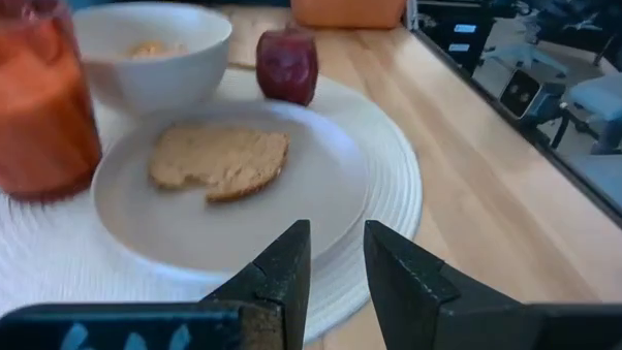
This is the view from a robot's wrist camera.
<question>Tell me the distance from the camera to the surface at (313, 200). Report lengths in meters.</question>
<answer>0.235 m</answer>
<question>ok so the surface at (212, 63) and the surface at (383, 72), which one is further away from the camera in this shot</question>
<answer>the surface at (383, 72)</answer>
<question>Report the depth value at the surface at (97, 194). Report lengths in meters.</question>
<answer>0.208 m</answer>
